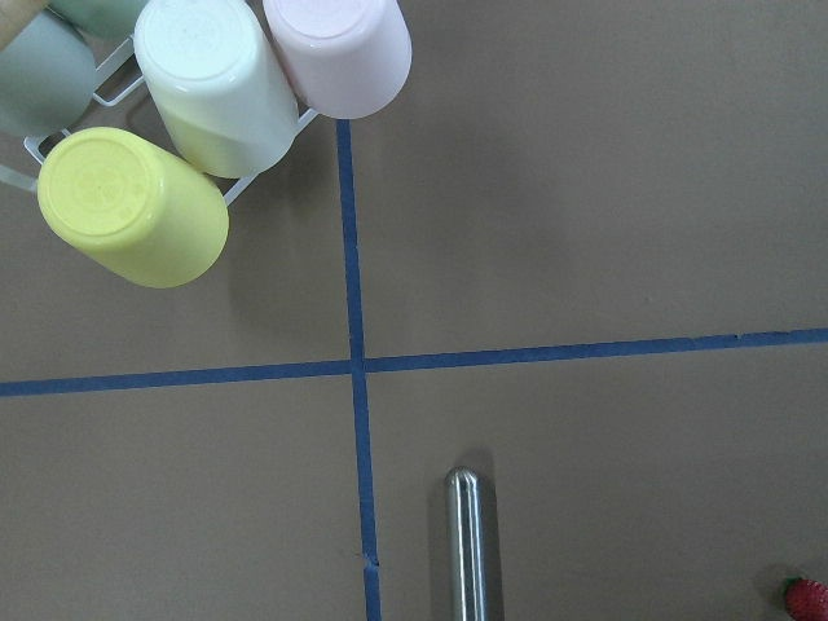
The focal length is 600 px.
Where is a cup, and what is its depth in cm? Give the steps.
Location: (124, 201)
Edge pixels: (45, 160), (218, 254)
Span in the image = √((218 - 45)² + (254 - 160)²) = 197 px
Actual span ≈ 9.6 cm
Distance from the camera = focal length × actual span / span in the image = 600 × 9.6 / 197 = 29.2 cm
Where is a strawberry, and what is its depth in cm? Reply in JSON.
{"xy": [806, 595], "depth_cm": 39.3}
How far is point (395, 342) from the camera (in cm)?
42.0
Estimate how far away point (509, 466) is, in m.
0.416
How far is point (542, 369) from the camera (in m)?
0.419
